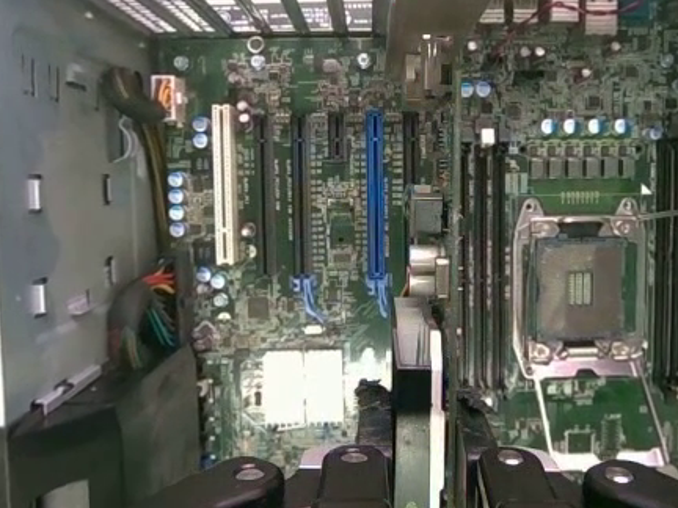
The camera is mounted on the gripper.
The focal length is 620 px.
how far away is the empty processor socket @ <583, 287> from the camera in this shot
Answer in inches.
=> 13.5 in
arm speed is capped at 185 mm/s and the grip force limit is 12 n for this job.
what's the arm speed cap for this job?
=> the arm speed is capped at 185 mm/s.
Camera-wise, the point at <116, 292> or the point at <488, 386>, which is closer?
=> the point at <116, 292>
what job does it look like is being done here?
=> working on a computer's insides
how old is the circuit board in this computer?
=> i can't tell its age from the photo.
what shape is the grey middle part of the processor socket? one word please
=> square
